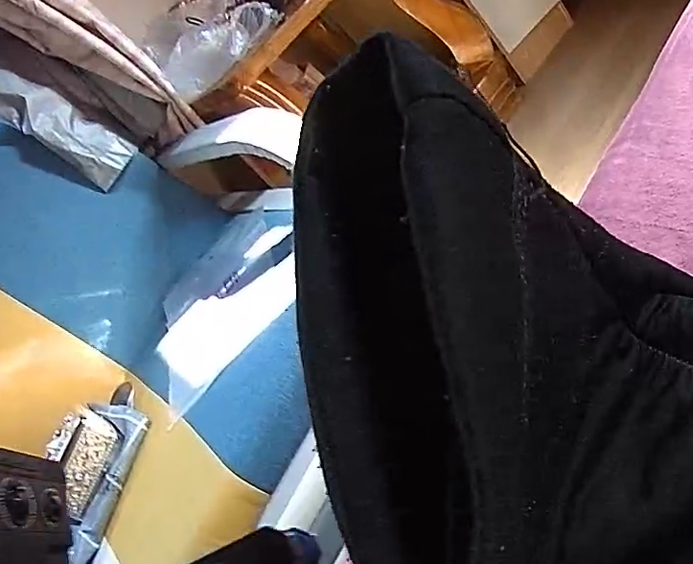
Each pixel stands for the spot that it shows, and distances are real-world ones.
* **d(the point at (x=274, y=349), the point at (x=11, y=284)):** 0.636 metres
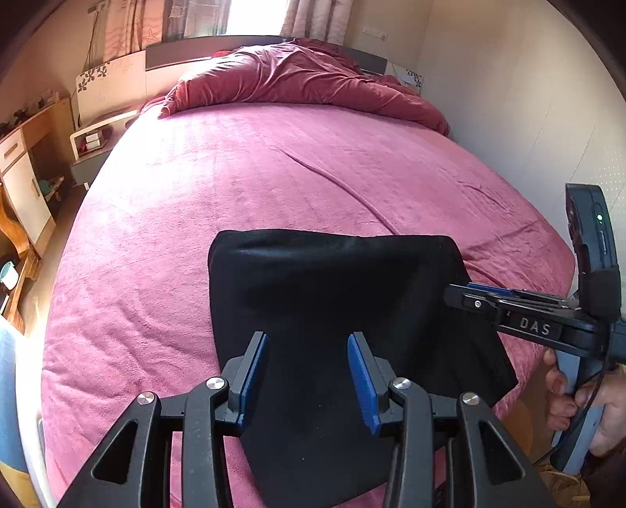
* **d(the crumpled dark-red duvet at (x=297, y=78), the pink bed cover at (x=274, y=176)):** 0.790 metres
